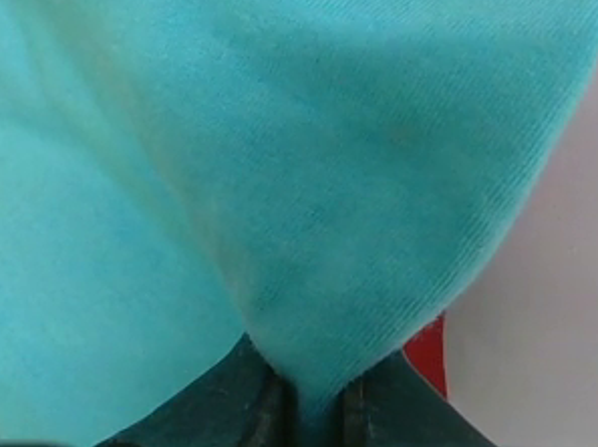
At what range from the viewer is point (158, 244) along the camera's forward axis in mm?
175

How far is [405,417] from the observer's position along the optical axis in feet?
0.282

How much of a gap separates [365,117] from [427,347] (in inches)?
11.71

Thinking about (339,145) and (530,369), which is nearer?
(339,145)

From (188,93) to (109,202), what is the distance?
2.32 inches

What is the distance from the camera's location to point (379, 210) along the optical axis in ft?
0.381

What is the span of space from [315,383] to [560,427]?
0.311m

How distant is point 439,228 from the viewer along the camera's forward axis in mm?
113

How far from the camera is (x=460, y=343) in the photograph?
1.435 ft

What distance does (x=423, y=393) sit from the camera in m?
0.093

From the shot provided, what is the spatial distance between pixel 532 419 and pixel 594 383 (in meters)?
0.046

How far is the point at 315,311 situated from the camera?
0.115 metres

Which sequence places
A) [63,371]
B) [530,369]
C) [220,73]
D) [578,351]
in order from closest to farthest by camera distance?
1. [220,73]
2. [63,371]
3. [578,351]
4. [530,369]

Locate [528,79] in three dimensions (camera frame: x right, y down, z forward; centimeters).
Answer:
(3.2, -2.0, 10.8)

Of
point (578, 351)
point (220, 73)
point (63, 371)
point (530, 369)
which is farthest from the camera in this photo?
point (530, 369)

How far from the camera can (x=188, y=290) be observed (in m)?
0.171

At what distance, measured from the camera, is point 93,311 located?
0.589 ft

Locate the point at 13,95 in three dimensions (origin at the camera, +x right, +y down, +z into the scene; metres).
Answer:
(-0.066, -0.030, 0.187)

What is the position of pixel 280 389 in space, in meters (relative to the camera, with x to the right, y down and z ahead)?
(-0.002, 0.020, 0.098)

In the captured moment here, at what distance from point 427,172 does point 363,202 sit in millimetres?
11

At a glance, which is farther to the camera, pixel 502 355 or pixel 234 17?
pixel 502 355

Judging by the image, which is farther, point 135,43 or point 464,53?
point 135,43
